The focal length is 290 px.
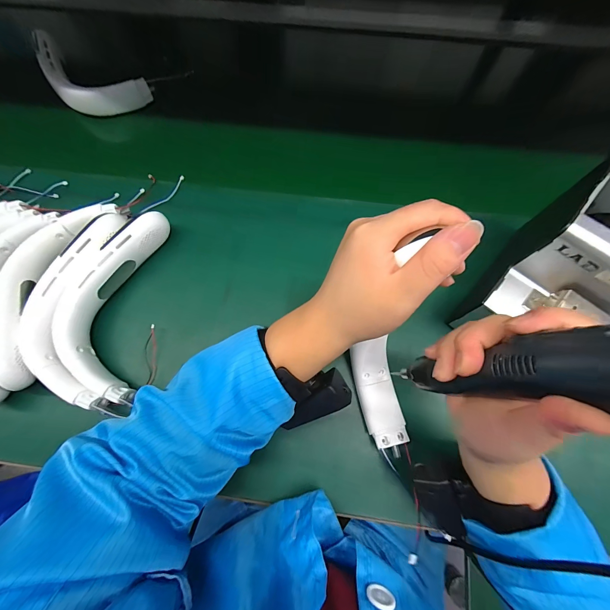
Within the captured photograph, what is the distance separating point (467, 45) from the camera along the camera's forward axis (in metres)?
0.992

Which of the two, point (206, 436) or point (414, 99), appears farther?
point (414, 99)

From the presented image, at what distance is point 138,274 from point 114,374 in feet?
0.421

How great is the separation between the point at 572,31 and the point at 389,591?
1513mm

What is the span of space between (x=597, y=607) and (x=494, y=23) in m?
1.382

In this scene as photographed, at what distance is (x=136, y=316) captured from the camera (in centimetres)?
36.2

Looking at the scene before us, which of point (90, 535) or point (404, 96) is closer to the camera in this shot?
point (90, 535)

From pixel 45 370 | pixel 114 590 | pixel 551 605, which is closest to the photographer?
pixel 114 590

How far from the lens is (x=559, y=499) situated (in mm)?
206

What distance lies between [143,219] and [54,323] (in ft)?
0.494

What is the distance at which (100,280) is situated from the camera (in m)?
0.340

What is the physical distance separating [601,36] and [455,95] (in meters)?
0.422

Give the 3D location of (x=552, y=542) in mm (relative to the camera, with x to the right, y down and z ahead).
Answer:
(167, 161, 194)

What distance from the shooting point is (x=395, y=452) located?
0.993 feet

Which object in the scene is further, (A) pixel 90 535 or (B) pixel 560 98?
(B) pixel 560 98

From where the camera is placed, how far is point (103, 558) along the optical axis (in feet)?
0.572

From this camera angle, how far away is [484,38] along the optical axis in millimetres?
952

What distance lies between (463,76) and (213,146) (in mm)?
926

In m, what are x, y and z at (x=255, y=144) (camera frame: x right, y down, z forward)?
(-0.198, -0.645, 1.153)

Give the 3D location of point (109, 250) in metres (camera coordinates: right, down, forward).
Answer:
(-0.230, -0.064, 0.338)

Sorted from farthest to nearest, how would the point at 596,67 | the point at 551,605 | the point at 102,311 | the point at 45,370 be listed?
the point at 596,67 > the point at 102,311 > the point at 45,370 > the point at 551,605

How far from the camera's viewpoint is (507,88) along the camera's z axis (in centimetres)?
104.1

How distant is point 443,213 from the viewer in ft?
0.578
